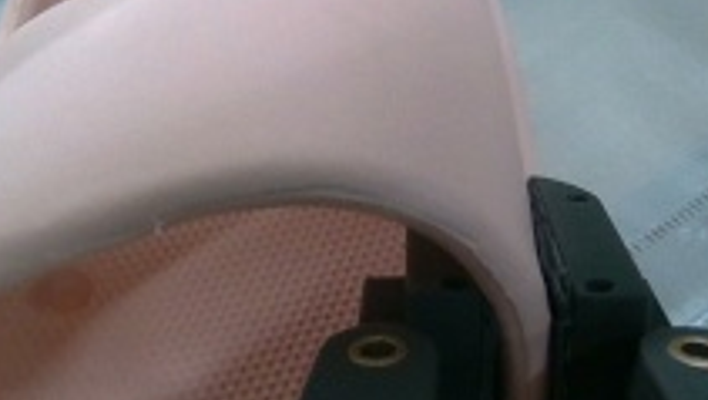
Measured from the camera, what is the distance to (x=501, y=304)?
84 mm

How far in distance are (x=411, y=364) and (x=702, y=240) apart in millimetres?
131

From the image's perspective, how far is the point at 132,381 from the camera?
146mm

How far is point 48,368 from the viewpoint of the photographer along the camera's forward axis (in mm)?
141

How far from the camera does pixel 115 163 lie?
3.43 inches

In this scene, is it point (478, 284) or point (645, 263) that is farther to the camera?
point (645, 263)

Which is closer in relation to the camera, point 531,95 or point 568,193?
point 568,193

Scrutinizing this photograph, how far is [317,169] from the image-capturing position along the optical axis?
81 mm

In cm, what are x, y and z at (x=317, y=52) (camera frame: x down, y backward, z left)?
(-1.9, -9.8, 0.4)

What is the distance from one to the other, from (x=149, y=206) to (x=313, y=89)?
24 mm

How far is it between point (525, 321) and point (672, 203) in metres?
0.120

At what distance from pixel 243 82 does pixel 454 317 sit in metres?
0.039

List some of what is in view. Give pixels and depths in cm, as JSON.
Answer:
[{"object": "pink slipper", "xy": [243, 65], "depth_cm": 9.7}]

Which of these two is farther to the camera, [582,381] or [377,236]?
[377,236]

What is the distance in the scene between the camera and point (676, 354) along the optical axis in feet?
0.238

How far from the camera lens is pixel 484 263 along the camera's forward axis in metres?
0.082

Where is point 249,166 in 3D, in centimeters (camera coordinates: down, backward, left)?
(-0.3, -8.1, 1.1)

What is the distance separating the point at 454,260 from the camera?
8.8 cm
